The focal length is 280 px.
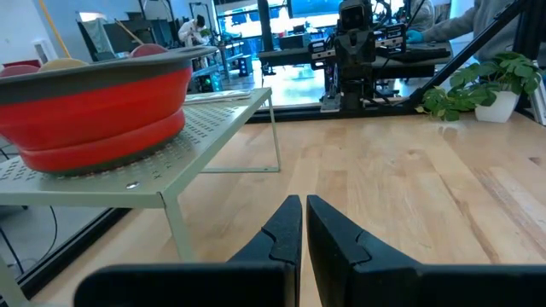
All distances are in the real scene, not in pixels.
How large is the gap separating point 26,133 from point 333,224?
0.715 ft

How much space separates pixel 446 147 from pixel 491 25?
12.59 inches

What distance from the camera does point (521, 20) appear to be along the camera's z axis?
0.578 meters

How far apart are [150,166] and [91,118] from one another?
0.054m

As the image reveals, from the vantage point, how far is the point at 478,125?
0.578 m

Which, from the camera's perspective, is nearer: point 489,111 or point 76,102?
point 76,102

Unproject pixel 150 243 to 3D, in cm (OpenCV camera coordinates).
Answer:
(-17.0, 11.9, 37.5)

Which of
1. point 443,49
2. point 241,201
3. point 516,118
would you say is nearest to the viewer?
point 241,201

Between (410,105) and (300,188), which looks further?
(410,105)

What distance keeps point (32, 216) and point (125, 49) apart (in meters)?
3.004

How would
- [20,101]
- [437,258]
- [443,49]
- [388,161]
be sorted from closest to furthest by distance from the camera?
1. [20,101]
2. [437,258]
3. [388,161]
4. [443,49]

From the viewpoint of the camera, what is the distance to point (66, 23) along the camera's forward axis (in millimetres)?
4249

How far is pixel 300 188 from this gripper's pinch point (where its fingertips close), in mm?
344

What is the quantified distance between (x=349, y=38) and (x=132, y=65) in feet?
1.465

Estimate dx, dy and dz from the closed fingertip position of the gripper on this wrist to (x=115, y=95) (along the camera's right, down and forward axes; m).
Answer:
(-0.120, -0.061, 0.079)

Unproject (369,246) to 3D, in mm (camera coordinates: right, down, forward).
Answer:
(23, 21, 66)

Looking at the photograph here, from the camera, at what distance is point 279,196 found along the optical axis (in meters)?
0.438

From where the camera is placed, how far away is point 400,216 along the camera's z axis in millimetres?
356

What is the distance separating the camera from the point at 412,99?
68.1 centimetres

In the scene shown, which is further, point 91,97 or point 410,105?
point 410,105

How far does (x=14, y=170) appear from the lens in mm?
261

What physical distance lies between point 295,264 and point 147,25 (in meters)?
5.180

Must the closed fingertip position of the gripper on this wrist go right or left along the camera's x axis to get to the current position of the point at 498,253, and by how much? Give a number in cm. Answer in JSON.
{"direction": "right", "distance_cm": 22.1}

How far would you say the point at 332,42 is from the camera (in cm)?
57.0

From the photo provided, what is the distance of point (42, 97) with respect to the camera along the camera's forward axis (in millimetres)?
169

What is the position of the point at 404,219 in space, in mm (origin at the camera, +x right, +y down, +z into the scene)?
(165, 80, 349)

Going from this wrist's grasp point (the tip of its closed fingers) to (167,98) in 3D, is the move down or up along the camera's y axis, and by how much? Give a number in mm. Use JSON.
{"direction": "up", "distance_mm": 67}
